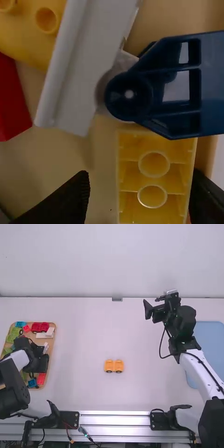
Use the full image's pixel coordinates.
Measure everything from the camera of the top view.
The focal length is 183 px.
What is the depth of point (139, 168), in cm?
7.6
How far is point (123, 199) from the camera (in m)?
0.084
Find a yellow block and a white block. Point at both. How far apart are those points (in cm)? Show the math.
Yellow block: at (154, 179), depth ≈ 8.0 cm
White block: at (84, 61), depth ≈ 5.0 cm
Difference across the image ≈ 4.9 cm
Depth difference = 8.0 − 5.0 = 3.0 cm
Distance = √(difference across the image² + depth difference²) = √(4.9² + 3.0²) = 5.7 cm
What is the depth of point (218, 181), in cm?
10.6
